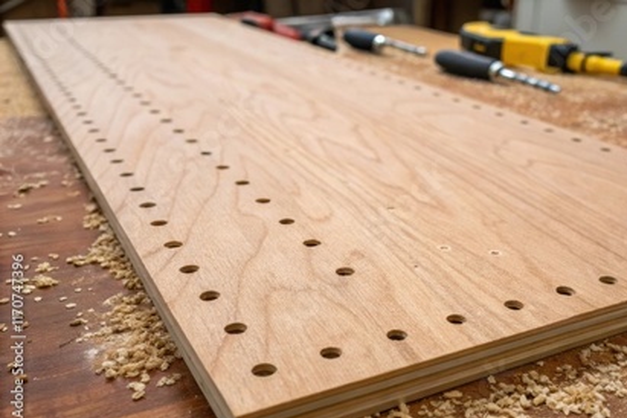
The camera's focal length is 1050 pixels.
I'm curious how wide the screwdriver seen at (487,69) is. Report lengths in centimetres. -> 3 centimeters
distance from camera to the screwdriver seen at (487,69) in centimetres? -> 144 centimeters
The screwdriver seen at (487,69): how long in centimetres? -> 18 centimeters
